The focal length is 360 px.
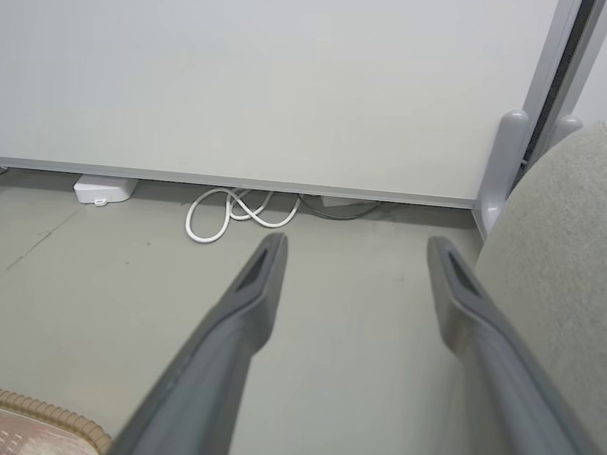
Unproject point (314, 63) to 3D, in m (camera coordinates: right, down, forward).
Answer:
(0.015, -0.233, 0.507)

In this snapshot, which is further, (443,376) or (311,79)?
(311,79)

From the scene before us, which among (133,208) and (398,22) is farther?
(133,208)

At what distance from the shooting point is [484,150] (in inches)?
20.93

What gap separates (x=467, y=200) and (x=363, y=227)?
19.5cm

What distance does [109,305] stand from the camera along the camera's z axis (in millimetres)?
547

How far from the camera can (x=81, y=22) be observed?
21.22 inches

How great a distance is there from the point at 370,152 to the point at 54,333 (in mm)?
512

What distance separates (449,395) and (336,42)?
483mm

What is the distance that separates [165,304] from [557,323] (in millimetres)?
500

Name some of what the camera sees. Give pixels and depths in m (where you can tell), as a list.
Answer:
- white wall panel (224, 62): 0.533 m
- pale grey floor (79, 272): 0.601 m
- loose white cable (240, 211)

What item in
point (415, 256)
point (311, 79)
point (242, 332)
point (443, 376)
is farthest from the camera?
point (415, 256)

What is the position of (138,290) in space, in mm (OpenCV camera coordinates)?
(-242, 93, 566)

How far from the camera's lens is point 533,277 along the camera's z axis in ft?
0.713

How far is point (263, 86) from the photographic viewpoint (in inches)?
21.41

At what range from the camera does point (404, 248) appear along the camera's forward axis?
61.8 cm

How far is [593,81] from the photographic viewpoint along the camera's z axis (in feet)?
1.423

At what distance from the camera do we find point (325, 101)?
0.538 m
